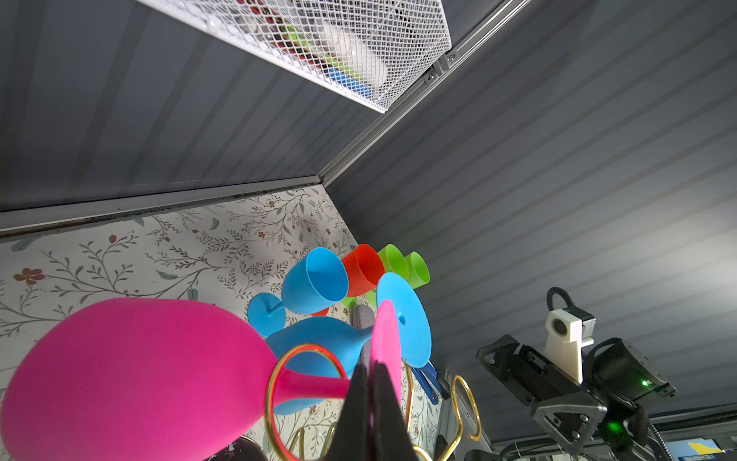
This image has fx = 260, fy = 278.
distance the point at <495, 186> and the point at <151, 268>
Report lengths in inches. I get 28.9 inches.
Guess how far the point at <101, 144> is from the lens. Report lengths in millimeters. Roughly 301 millimeters from the viewpoint.
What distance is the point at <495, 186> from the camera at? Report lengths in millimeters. The depth is 684 millimeters.
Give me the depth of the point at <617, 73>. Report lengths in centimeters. It's 54.6 centimeters away.
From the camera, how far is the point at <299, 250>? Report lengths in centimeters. It's roughly 59.9 centimeters from the lens.
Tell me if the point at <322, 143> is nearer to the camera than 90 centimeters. yes
